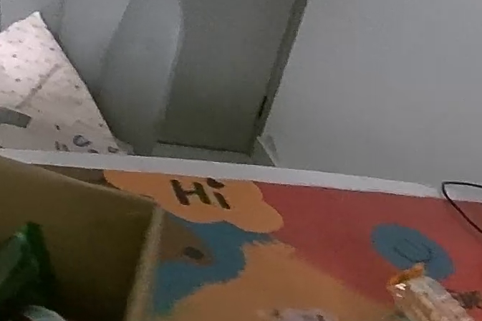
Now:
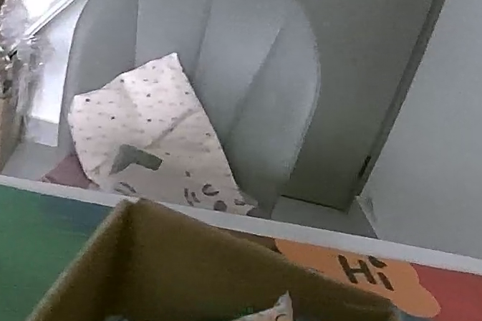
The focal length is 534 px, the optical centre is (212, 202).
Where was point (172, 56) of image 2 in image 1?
[35, 16]
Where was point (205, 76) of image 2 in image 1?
[71, 31]
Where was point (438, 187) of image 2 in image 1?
[334, 118]
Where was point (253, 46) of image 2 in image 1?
out of view
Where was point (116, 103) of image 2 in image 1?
out of view
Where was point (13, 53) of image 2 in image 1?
out of view
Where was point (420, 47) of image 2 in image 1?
out of view
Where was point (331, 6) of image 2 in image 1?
out of view
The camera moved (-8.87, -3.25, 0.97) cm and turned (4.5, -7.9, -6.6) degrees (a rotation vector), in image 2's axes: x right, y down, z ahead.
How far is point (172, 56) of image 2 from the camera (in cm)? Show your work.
Match in image 1: (35, 16)
Lens distortion: too large to triangulate
Depth ≈ 97.2 cm
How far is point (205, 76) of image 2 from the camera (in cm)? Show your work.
Match in image 1: (71, 31)
Lens distortion: too large to triangulate
Depth ≈ 102.6 cm
